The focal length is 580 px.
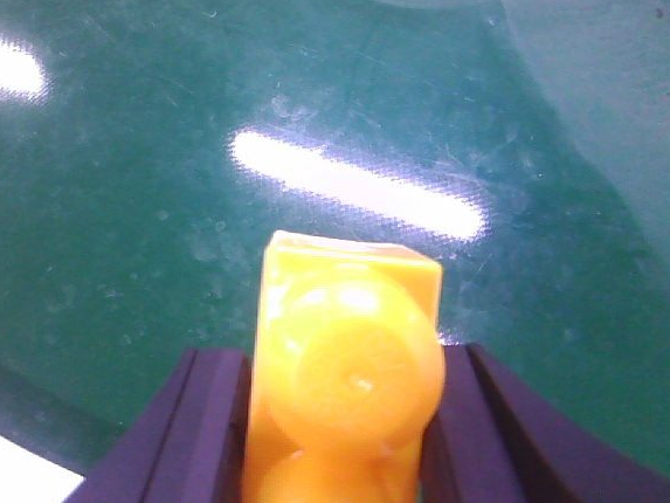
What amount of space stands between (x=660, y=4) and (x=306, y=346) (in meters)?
0.602

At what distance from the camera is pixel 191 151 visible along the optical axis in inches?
17.04

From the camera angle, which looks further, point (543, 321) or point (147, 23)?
point (147, 23)

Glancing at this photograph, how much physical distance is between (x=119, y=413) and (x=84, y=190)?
6.40 inches

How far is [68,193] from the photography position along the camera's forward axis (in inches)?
16.07

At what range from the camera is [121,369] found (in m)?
0.354

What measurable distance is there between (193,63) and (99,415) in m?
0.284

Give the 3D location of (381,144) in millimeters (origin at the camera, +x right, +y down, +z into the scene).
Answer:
(37, -83, 448)

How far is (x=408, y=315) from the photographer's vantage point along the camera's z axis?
3.62 inches

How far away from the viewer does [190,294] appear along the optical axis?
1.246 feet

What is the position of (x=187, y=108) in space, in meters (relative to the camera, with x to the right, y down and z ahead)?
(-0.115, -0.113, 0.452)

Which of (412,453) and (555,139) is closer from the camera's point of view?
(412,453)

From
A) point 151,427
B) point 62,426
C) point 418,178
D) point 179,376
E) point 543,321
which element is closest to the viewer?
point 151,427

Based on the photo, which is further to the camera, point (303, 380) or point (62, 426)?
point (62, 426)

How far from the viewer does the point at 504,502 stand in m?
0.096

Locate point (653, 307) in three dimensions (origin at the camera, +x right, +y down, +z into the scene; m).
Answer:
(0.213, 0.037, 0.395)

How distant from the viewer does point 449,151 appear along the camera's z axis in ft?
1.470

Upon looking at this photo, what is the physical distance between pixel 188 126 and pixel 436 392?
15.07 inches

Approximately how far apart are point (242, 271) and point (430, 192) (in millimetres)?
151

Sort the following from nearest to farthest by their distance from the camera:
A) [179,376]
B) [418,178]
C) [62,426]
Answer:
[179,376]
[62,426]
[418,178]

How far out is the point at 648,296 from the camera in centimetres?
39.8

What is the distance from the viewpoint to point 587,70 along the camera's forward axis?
1.626 ft

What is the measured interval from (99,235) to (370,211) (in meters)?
0.188
